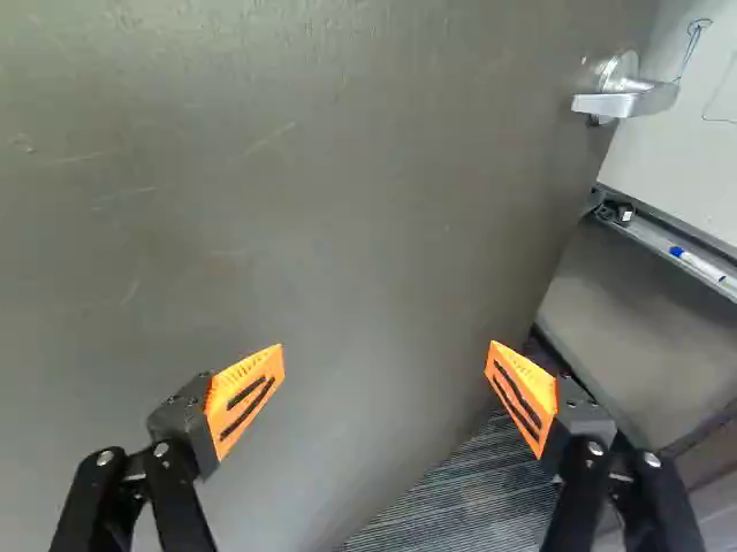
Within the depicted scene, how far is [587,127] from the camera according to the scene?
338 mm

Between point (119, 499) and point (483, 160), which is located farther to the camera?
point (483, 160)

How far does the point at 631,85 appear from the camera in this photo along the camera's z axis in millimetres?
286

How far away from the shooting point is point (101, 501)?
84 millimetres

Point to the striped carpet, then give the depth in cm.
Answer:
(472, 496), 82.9 cm

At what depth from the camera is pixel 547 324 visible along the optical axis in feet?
4.159

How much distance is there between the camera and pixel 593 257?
3.314 ft

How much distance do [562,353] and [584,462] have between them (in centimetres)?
132.6

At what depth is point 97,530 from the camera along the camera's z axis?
77mm

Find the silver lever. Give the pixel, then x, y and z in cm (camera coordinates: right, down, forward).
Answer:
(628, 102), at (23.9, -17.9, 25.4)

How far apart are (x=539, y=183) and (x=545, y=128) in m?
0.070

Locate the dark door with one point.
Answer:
[289,207]

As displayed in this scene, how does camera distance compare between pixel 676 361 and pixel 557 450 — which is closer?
pixel 557 450

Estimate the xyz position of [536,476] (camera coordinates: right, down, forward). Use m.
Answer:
(0.501, 0.599, 0.861)

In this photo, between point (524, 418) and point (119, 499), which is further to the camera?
point (524, 418)

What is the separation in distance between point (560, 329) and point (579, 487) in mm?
1330

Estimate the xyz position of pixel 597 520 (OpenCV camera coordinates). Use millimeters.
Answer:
(67, 71, 81)

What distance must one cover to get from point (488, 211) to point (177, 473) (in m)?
0.337

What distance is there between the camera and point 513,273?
44.2 centimetres

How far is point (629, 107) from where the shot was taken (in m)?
0.257
